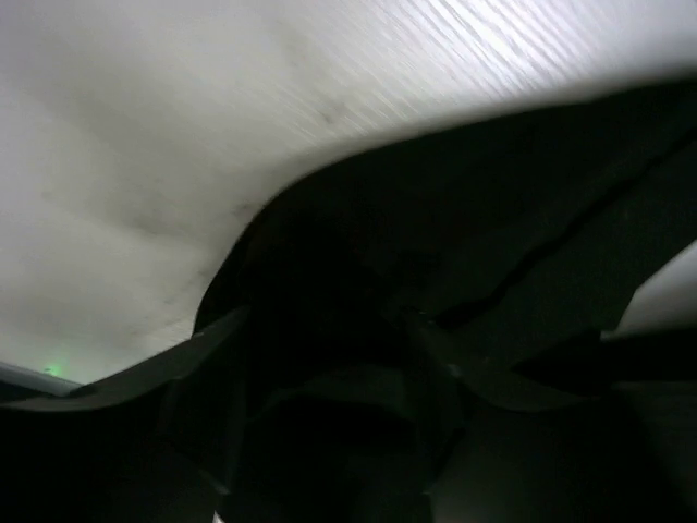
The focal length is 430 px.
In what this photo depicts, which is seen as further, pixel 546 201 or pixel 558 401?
pixel 546 201

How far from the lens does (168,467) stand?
7.5 cm

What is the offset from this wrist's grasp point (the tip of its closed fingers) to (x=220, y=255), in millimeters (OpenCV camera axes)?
(-45, -21, 15)

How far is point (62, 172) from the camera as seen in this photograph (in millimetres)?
137

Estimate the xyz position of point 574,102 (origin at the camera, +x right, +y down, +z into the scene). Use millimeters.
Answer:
(80, -59, 151)

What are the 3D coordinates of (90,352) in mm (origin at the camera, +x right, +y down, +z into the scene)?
(-111, 36, 179)

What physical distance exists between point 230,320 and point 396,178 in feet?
0.243

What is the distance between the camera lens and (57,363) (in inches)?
7.06

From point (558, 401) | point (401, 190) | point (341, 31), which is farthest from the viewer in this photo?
point (401, 190)

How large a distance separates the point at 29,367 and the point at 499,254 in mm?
202

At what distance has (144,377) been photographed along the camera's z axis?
8.2cm

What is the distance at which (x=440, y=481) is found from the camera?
9.4 cm

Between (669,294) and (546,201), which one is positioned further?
(669,294)

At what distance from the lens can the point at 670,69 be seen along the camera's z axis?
0.151 m

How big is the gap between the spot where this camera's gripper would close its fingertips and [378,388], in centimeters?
6.8

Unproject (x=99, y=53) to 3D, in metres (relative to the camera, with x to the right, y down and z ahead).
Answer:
(-0.072, -0.061, 0.121)

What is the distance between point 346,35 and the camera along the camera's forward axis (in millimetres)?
129

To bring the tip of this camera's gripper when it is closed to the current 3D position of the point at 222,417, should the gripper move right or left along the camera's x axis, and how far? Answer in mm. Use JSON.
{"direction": "left", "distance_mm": 26}

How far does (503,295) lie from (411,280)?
0.045 m

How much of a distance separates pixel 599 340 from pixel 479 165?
12.1 centimetres

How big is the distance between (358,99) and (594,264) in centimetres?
12.2

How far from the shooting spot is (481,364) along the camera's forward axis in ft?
0.303

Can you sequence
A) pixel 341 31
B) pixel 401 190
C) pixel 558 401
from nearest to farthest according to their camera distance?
pixel 558 401, pixel 341 31, pixel 401 190

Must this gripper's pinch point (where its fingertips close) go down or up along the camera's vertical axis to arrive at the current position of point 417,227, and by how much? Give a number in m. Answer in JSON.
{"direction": "up", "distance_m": 0.032}

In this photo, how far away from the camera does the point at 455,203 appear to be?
0.516 feet

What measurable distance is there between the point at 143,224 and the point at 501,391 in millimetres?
133

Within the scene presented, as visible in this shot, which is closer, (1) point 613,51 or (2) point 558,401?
(2) point 558,401
